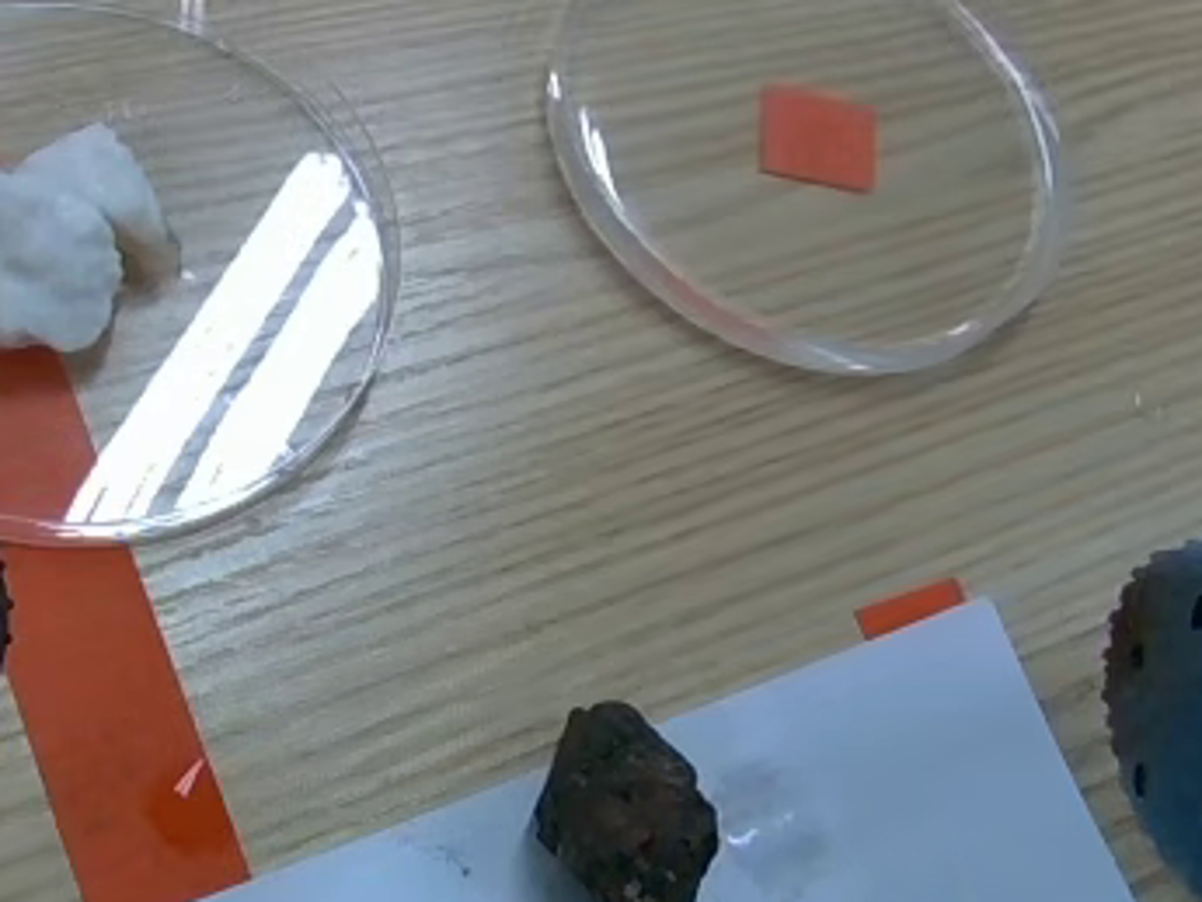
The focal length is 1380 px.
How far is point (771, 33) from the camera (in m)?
0.244
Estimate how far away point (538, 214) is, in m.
0.218
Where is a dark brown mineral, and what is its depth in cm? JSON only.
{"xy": [625, 813], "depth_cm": 16.6}
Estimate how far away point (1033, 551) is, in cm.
21.4
